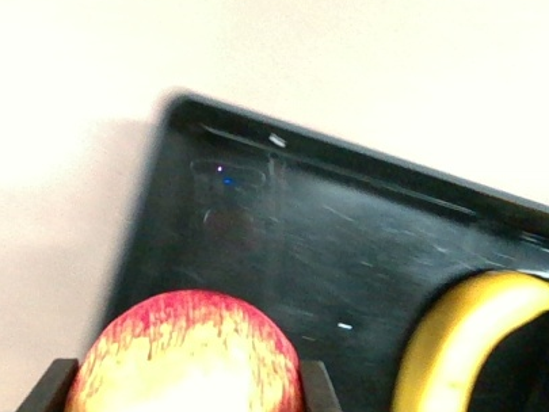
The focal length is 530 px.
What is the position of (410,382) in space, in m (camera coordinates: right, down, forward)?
(0.091, 0.121, 0.369)

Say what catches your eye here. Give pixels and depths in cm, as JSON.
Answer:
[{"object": "banana", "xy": [460, 353], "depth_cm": 35.2}]

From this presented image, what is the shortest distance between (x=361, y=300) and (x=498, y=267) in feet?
0.327

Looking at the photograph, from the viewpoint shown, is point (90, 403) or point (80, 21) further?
point (80, 21)

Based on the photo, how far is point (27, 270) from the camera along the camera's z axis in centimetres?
36.8

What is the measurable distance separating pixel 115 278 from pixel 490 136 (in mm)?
273

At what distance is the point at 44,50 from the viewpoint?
14.06 inches

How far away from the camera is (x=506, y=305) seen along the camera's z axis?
1.169 ft

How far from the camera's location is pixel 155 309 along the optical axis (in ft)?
0.484

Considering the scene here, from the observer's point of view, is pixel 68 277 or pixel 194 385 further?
pixel 68 277

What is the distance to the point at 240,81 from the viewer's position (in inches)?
14.52

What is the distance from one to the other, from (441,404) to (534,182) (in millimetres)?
168

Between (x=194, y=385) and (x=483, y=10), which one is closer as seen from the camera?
(x=194, y=385)

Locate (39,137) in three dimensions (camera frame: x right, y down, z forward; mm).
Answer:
(-169, -49, 362)

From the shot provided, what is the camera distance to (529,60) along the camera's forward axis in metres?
0.383

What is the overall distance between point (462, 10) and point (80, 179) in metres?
0.294

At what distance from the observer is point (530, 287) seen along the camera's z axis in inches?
14.26

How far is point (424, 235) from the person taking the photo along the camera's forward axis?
1.266 feet
